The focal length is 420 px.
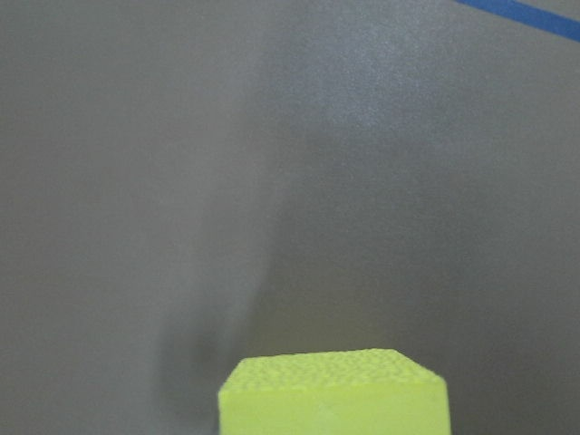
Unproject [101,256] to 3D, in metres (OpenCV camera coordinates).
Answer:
(-0.080, 0.017, 0.176)

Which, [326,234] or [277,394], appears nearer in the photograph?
[277,394]

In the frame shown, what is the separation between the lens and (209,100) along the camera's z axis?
188 millimetres

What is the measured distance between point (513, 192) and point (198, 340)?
0.485 ft

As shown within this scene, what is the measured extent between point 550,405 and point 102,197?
0.669 feet

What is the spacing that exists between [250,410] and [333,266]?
7.8 centimetres

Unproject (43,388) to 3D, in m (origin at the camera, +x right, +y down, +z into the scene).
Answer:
(-0.099, 0.069, 0.167)

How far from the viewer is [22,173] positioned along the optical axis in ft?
0.596

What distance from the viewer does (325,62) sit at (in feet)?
0.627

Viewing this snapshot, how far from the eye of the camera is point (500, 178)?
0.182 m

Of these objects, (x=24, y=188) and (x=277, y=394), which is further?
(x=24, y=188)

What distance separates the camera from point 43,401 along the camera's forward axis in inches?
6.55

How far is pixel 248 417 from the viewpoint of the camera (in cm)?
10.9

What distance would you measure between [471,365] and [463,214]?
62mm

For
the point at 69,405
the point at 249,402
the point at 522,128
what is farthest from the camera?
the point at 522,128

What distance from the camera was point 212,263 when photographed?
0.576ft

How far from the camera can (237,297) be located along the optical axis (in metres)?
0.173

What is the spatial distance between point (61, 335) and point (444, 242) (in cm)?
16.4

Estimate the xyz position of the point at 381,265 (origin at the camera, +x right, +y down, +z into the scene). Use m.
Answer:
(0.038, 0.021, 0.176)

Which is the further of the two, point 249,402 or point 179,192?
point 179,192

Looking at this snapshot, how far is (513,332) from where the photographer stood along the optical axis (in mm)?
171

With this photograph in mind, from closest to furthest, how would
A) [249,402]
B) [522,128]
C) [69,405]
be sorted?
[249,402], [69,405], [522,128]

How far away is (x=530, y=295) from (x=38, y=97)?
23.1 cm
